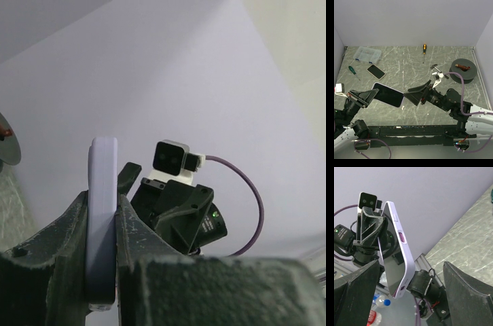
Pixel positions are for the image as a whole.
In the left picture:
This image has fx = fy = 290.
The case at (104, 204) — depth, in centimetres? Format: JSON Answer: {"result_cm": 11.4}
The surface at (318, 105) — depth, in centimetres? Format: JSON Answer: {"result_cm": 98.9}
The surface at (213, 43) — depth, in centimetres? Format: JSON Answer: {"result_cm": 95.3}
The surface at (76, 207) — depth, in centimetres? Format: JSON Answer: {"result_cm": 11.4}
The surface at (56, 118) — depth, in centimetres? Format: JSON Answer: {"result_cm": 91.3}
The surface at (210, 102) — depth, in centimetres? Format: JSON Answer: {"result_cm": 94.1}
